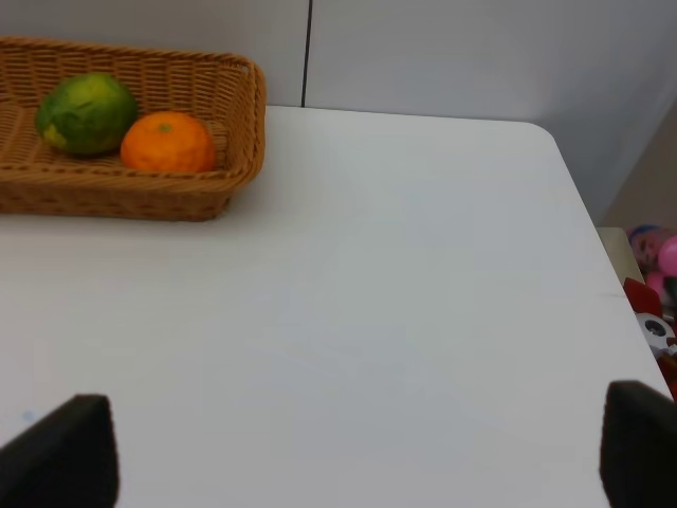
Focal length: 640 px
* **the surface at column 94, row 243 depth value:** 20.4 inches.
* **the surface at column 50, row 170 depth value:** 18.4 inches.
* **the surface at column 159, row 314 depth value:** 18.6 inches.
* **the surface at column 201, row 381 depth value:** 17.2 inches.
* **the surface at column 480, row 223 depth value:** 23.3 inches.
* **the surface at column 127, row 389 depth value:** 16.8 inches.
